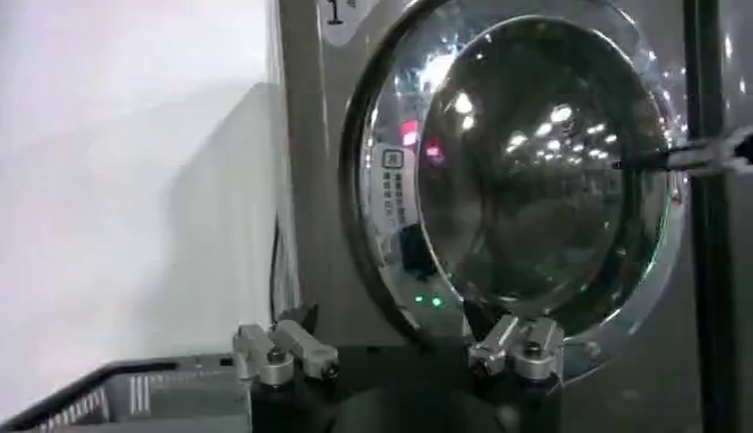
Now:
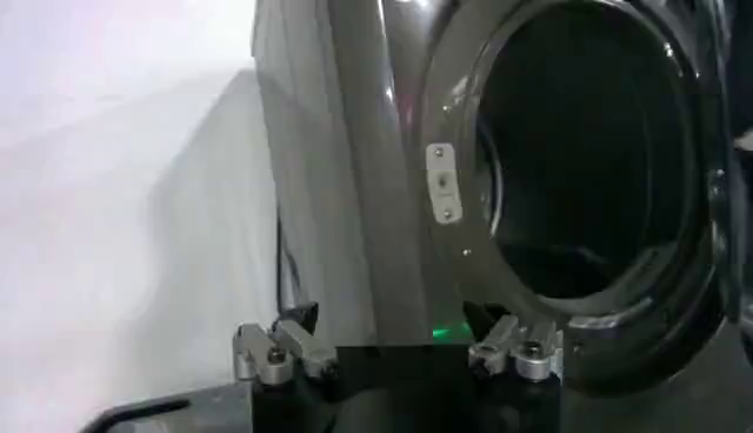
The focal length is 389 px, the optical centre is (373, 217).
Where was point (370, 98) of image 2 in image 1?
[307, 120]
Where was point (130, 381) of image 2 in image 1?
[134, 347]
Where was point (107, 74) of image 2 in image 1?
[144, 81]
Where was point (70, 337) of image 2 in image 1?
[89, 301]
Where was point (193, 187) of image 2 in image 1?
[206, 183]
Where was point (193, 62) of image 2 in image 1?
[216, 74]
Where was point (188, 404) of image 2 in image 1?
[176, 366]
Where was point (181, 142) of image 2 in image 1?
[199, 143]
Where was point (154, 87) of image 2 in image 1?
[181, 94]
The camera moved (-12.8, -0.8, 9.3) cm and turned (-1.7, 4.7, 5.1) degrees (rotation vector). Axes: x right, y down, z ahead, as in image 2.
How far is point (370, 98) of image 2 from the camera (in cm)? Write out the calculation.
In image 1: (307, 120)
Lens distortion: small
With the camera's turn undone = (307, 120) rotated by (1.7, -4.7, -5.1) degrees = (264, 114)
Parallax in x = 264 − 370 = -106 px
Pixels from centre = 264 − 373 = -109 px
Depth = (focal length × move right − pixels from centre × move ahead) / parallax = (389 × (-12.8) − (-109) × 9.3) / (-106) = (-4979.2 − (-1013.7)) / (-106) = -3965.5 / (-106) = 37.4 cm
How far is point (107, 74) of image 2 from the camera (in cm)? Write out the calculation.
In image 1: (144, 81)
Lens distortion: small
With the camera's turn undone = (144, 81) rotated by (1.7, -4.7, -5.1) degrees = (83, 84)
Parallax in x = 83 − 107 = -24 px
Pixels from centre = 83 − 373 = -290 px
Depth = (focal length × move right − pixels from centre × move ahead) / parallax = (389 × (-12.8) − (-290) × 9.3) / (-24) = (-4979.2 − (-2697)) / (-24) = -2282.2 / (-24) = 95.1 cm
